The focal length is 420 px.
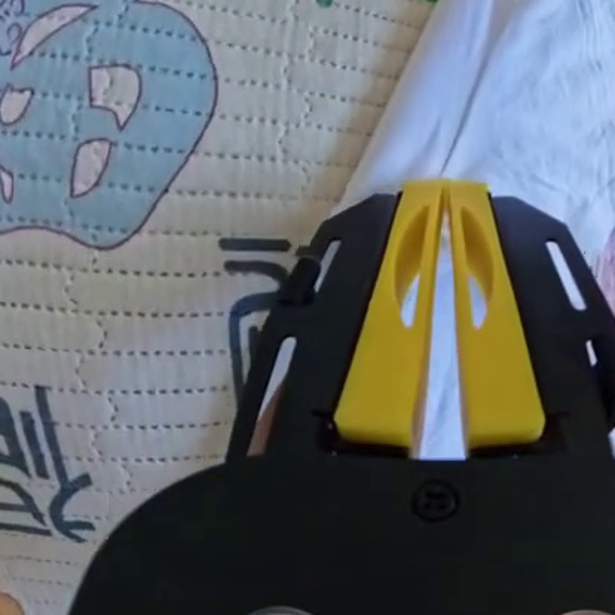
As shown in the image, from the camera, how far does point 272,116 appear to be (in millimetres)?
134

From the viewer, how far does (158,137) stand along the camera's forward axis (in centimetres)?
12.5

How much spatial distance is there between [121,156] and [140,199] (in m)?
0.015

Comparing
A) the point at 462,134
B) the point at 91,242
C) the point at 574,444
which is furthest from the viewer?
the point at 462,134

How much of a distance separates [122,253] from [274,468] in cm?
9.2

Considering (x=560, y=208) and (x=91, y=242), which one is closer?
(x=91, y=242)

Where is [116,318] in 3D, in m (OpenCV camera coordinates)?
(-0.061, 0.007, 0.133)

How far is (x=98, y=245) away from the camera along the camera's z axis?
0.416 feet

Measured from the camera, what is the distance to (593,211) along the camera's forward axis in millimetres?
188

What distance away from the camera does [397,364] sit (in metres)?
0.077

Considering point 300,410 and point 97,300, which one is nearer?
point 300,410

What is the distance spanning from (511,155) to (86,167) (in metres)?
0.173

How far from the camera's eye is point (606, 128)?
0.185m

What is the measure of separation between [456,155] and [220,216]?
0.098 meters

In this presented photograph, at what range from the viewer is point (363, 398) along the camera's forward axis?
0.243 feet

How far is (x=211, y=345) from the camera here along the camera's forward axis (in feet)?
0.470

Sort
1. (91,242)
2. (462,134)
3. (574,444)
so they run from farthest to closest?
(462,134) > (91,242) > (574,444)

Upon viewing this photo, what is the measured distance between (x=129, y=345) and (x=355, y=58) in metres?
0.129

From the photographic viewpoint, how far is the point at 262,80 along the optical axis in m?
0.131

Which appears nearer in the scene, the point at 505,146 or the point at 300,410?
the point at 300,410

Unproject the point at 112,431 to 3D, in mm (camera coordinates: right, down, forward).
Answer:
(-68, 45, 140)

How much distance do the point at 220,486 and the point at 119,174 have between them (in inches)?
3.92

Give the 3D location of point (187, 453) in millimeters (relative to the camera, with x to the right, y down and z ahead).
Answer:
(-43, 52, 147)
